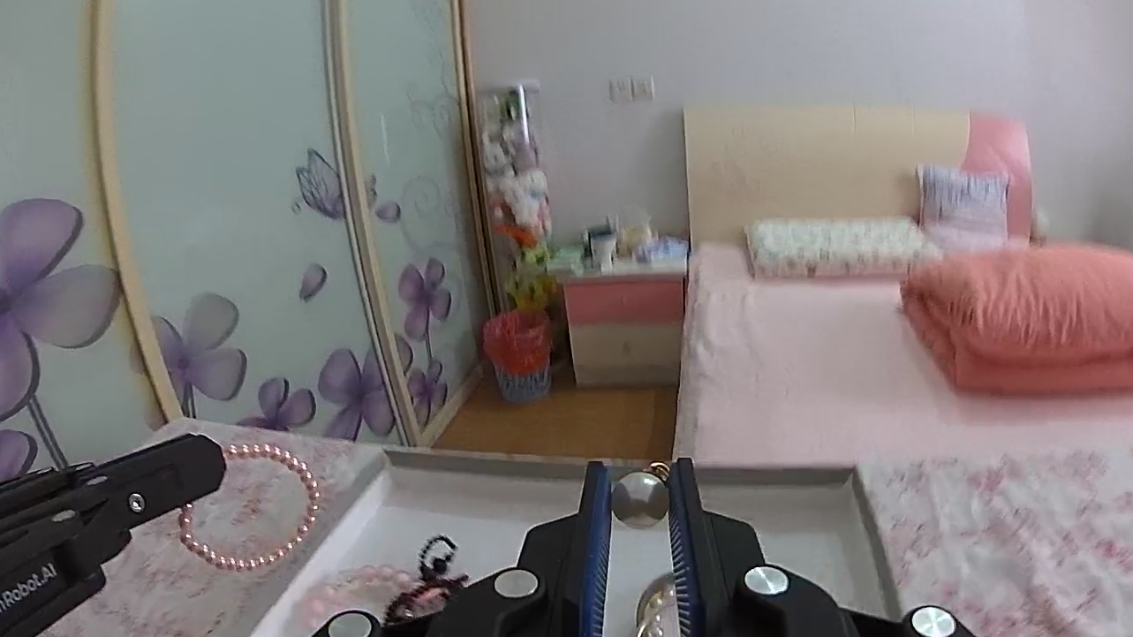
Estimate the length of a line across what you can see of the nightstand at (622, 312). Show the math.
True size ≈ 47.1 cm
Edge pixels: (621, 262), (625, 384)
Size in pixels = √((625 − 621)² + (384 − 262)²) = 122 px
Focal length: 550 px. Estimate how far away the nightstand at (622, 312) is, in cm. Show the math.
Depth = focal length × true size / size in pixels = 550 × 47.1 / 122 = 212.3 cm
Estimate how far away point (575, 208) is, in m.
2.238
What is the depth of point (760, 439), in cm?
96.0
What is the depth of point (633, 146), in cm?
211.5
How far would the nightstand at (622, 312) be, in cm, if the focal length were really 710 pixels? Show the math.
Depth = focal length × true size / size in pixels = 710 × 47.1 / 122 = 274.1 cm
